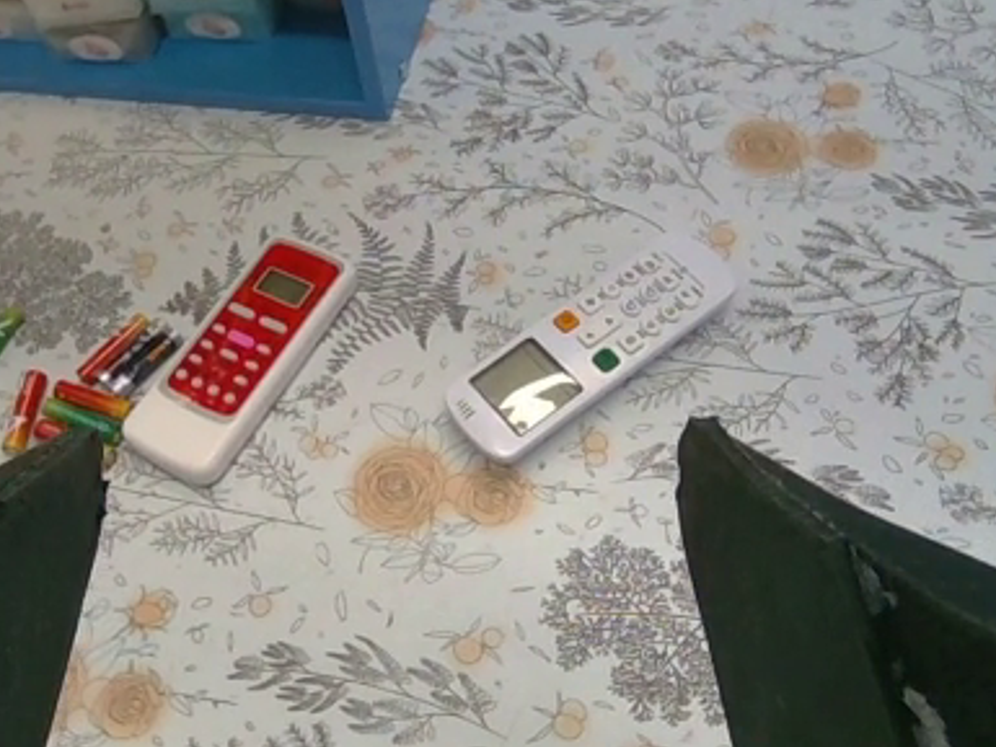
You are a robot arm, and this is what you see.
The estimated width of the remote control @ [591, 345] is 44 millimetres.
